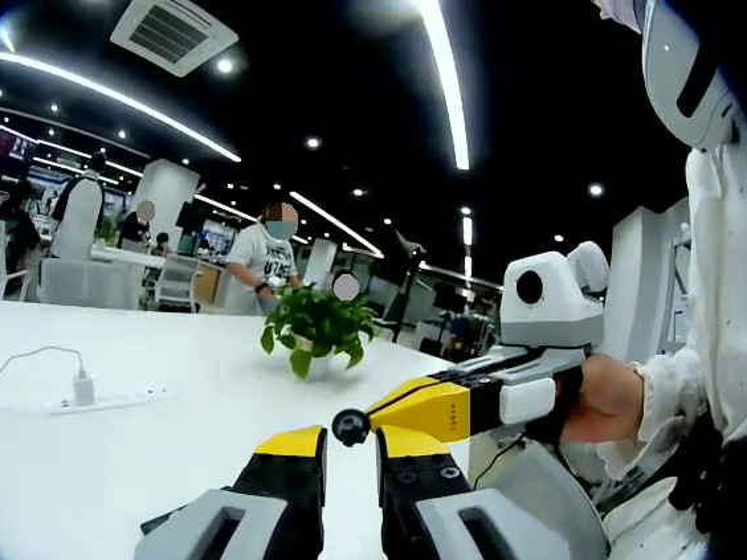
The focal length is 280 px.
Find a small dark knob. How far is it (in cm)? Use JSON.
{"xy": [350, 426], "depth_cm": 12.1}
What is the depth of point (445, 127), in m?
2.399
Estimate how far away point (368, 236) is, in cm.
566.6
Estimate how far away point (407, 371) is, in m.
1.283
